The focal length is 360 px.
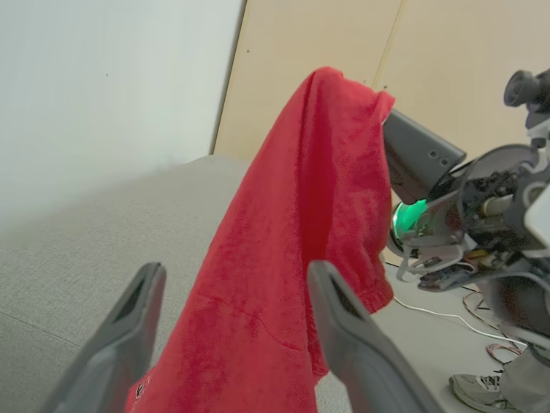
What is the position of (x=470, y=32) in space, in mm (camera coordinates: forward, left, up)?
(1453, -711, 637)

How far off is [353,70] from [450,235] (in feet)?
4.81

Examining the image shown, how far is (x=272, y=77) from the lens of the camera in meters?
1.58

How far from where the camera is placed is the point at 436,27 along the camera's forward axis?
1.46 meters

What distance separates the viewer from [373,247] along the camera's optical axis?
0.18m

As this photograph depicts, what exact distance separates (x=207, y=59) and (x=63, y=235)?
1.04 metres

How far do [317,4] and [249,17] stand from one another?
0.898ft

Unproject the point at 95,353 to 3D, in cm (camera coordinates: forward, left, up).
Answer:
(6.7, 3.7, -3.0)

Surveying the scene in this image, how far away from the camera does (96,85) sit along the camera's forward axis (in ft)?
2.46

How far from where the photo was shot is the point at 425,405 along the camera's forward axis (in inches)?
2.47

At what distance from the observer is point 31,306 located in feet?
1.17

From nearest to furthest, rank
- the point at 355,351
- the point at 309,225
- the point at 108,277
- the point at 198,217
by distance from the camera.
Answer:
the point at 355,351
the point at 309,225
the point at 108,277
the point at 198,217

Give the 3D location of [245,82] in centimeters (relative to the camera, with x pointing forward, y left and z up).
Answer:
(160.3, 13.5, 53.5)

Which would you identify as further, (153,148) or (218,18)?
(218,18)

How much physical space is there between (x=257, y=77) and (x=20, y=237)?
131.7 centimetres

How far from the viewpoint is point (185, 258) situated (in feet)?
1.63

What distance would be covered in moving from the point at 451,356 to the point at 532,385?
0.29 m

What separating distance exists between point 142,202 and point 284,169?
52.2 cm

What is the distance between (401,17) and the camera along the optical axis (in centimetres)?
146.4

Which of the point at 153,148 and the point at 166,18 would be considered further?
the point at 153,148

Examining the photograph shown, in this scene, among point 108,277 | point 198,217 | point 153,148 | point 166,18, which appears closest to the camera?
point 108,277

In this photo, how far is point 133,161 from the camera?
100.3cm

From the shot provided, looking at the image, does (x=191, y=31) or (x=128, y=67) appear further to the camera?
(x=191, y=31)
